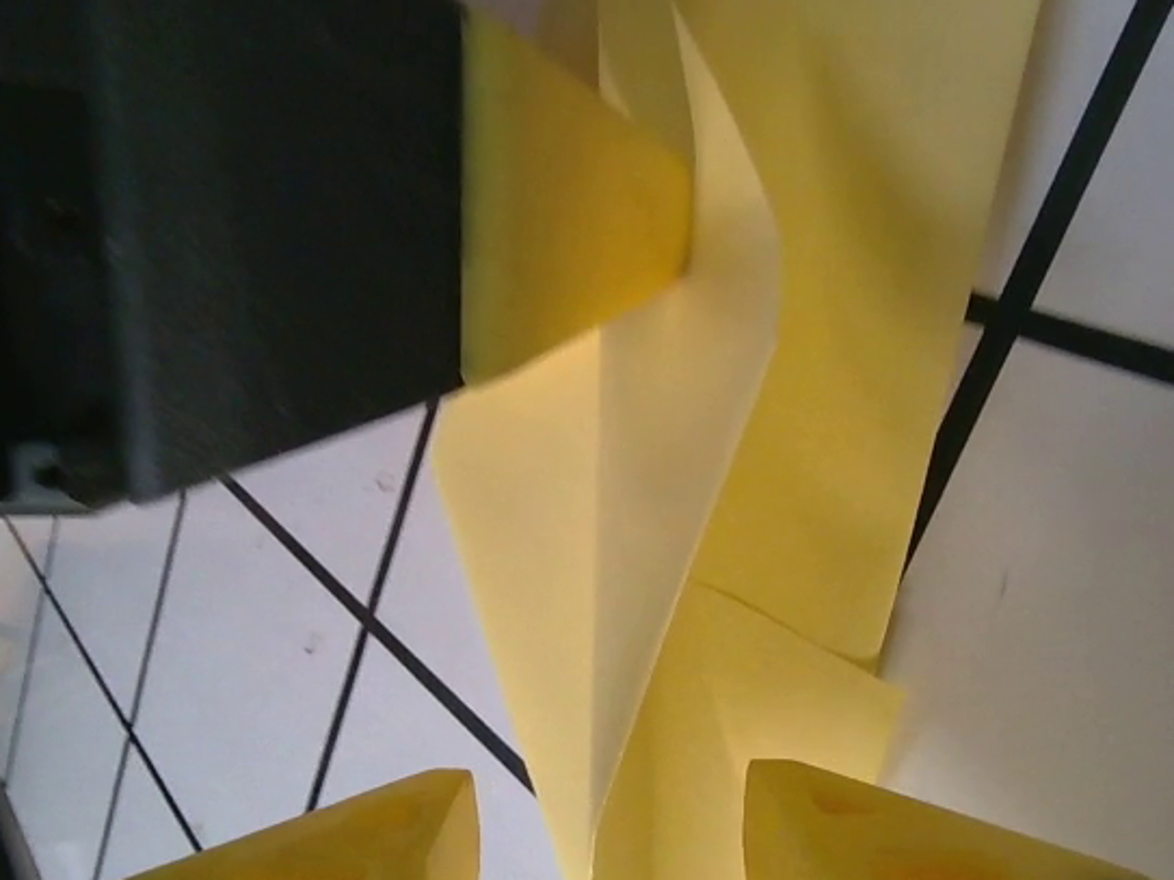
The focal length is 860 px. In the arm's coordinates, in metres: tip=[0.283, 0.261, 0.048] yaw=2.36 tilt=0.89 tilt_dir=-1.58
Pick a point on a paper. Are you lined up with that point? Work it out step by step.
Paper: at (805, 292)
Where the gripper would land if lowered vertically: (779, 756)
Error right in the picture ≈ 0.011 m
Error up in the picture ≈ 0.064 m
Picture right, in the arm's axes = (cos(yaw), sin(yaw)) = (cos(2.36), sin(2.36)) = (-0.710, 0.704)
Picture up, in the arm's axes = (-sin(yaw), cos(yaw)) = (-0.704, -0.710)
Move = error right × picture right + error up × picture up = 0.011 × (-0.710, 0.704) + 0.064 × (-0.704, -0.710) = (-0.053, -0.038) m
New position = tip + move = (0.283, 0.261) + (-0.053, -0.038) = (0.230, 0.223) m
Length of the move = √((-0.053)² + (-0.038)²) = 0.065 m
Lined up (within 0.02 m)? 0.065 ≥ 0.02, so no
